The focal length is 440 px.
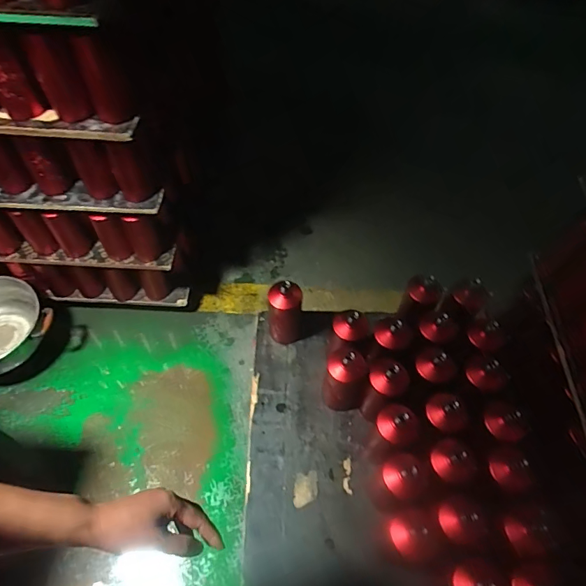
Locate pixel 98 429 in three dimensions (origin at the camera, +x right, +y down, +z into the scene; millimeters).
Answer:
(-610, 428, 1353)

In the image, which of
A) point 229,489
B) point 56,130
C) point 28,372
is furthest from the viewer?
point 28,372

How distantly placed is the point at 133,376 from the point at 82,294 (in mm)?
328

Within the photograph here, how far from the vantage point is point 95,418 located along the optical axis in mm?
1375

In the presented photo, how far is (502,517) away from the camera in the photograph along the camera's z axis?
768 millimetres

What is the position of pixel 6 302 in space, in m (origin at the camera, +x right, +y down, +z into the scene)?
(-0.946, 0.033, 1.443)

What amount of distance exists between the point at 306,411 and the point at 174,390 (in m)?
0.578

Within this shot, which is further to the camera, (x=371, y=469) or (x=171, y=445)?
(x=171, y=445)

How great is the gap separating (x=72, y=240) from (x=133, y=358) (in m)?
0.449

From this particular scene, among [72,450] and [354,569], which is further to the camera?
[72,450]

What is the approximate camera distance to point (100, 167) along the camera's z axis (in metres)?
1.106

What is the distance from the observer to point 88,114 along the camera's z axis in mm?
969

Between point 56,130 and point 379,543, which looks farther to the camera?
point 56,130

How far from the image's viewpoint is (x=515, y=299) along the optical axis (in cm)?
107.1

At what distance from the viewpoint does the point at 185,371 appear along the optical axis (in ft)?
4.896

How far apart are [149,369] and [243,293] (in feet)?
1.413

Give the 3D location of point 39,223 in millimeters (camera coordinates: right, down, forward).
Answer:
(-696, -188, 1209)

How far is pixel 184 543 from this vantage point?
18.20 inches

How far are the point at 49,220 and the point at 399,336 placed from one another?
97.4cm

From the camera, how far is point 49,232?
1.252m

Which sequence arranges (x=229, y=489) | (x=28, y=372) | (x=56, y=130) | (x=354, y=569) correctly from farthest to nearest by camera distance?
(x=28, y=372) > (x=229, y=489) > (x=56, y=130) > (x=354, y=569)

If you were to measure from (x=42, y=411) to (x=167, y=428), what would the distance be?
15.37 inches

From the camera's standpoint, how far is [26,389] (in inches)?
55.21
